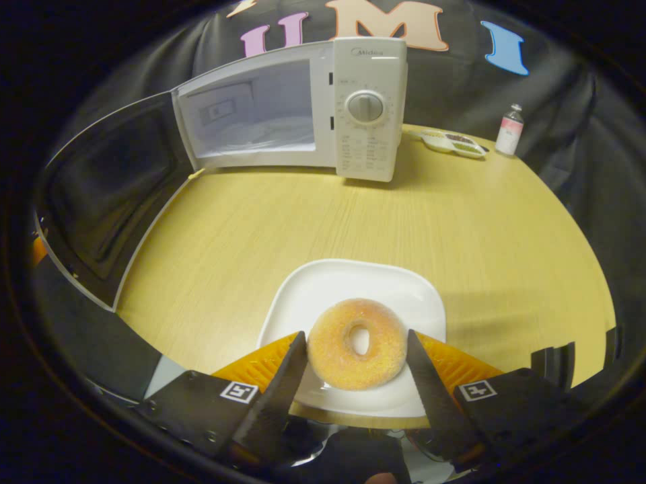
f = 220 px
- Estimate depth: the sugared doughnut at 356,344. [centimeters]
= 13.6
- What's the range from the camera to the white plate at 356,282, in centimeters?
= 18.9
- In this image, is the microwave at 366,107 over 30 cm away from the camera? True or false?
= false
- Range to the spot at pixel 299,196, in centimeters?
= 30.0
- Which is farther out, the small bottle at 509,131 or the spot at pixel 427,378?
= small bottle at 509,131
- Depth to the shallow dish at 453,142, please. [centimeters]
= 41.3
